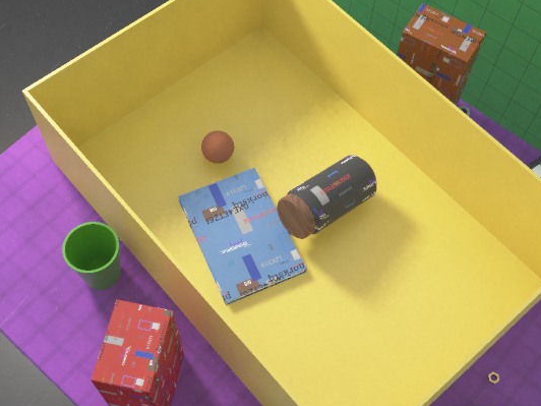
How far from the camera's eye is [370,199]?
1080mm

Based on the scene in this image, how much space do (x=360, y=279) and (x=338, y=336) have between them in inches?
3.40

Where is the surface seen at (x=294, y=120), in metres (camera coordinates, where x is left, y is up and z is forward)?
(-0.036, 0.123, 1.141)

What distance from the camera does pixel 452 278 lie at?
1.026 m

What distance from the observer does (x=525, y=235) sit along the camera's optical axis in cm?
99.7

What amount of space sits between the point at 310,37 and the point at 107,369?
58.3 centimetres

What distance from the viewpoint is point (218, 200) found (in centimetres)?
106.1

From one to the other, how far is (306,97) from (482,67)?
38.7cm

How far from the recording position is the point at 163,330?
2.674 ft

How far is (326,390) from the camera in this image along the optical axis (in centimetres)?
95.1

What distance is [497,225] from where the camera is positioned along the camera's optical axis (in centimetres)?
103.3

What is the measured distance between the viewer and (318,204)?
98.2 centimetres

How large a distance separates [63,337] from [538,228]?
0.622m

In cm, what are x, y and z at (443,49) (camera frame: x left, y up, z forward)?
(-22.9, 20.3, 100.8)

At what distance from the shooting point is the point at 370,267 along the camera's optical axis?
103.1 centimetres

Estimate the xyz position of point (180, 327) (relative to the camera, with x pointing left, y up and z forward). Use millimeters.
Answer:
(117, -161, 989)

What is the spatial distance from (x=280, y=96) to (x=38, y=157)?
370 millimetres
